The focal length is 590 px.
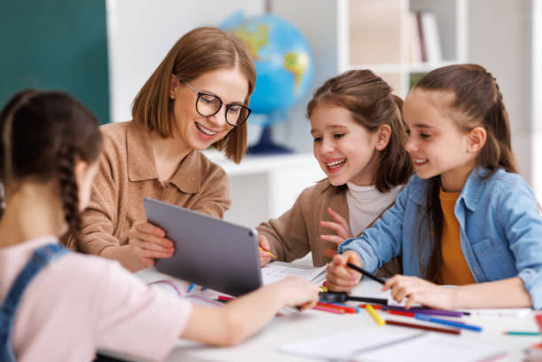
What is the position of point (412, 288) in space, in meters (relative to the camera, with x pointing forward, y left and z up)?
(1.09, -0.26, -0.20)

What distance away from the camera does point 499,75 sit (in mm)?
4398

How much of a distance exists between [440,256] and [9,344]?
3.16 ft

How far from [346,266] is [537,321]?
394 millimetres

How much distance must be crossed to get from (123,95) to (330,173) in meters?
1.62

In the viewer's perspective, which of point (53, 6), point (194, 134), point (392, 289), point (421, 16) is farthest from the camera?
point (421, 16)

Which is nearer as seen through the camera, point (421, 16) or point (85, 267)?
point (85, 267)

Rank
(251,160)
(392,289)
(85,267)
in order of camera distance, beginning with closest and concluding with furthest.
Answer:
(85,267) < (392,289) < (251,160)

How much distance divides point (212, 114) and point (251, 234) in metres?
0.66

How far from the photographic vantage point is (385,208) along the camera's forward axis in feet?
5.45

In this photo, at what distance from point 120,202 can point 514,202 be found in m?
0.98

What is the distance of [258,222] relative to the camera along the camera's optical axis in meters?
3.24

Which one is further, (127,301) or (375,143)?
(375,143)

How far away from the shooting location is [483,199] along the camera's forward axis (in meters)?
1.27

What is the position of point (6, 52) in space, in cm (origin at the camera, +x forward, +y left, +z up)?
(234, 104, 50)

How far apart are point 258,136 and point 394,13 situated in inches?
44.1

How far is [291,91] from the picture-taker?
10.5ft

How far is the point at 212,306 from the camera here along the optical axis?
1.12 m

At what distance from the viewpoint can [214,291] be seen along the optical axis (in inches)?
48.7

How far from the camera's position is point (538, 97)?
14.0 ft

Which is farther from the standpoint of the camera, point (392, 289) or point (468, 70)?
point (468, 70)

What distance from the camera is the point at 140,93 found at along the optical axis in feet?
5.54

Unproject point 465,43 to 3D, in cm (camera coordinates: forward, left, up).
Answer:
(435, -142, 101)
